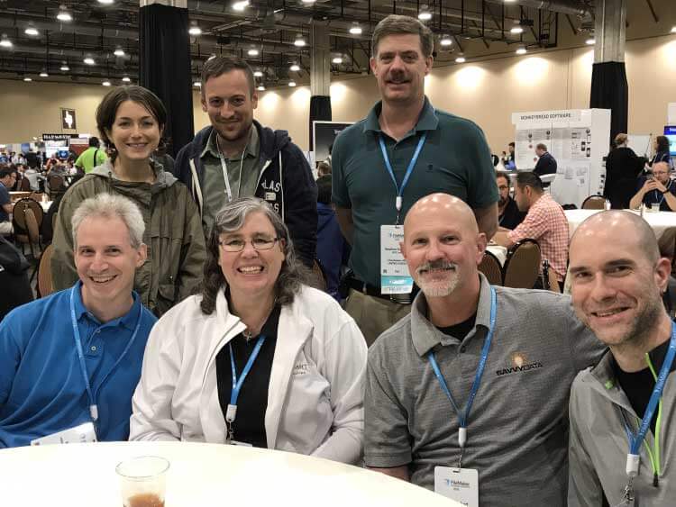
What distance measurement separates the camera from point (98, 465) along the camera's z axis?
1.53m

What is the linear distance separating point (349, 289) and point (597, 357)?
1204 mm

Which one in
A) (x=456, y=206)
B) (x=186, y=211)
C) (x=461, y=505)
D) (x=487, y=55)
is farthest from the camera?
(x=487, y=55)

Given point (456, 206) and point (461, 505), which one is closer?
point (461, 505)

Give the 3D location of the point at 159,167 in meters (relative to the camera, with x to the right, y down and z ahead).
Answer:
(-0.70, -0.34, 2.64)

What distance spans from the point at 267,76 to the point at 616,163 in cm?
1732

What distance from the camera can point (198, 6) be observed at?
1381 centimetres

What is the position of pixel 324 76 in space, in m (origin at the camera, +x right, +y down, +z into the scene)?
(-0.36, -4.96, 18.75)

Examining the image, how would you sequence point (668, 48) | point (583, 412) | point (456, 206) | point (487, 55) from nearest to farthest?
point (583, 412), point (456, 206), point (668, 48), point (487, 55)

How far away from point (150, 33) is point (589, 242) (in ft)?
25.2

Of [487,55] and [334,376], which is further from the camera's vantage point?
[487,55]

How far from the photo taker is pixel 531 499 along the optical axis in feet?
5.84

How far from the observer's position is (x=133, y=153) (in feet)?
8.26

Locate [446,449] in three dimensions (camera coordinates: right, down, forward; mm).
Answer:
(298, 538, 1840)

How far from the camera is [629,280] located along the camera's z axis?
157 cm

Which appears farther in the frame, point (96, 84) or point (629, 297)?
point (96, 84)

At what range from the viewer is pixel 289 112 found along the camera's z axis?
26250mm

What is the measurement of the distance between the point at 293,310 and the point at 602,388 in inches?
35.4

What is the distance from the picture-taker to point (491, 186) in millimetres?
2611

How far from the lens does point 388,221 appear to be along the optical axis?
2.52 meters

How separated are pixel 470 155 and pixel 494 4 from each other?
16.7 m

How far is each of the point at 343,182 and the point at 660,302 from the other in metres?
1.44

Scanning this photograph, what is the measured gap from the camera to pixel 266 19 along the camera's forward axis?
1470 cm
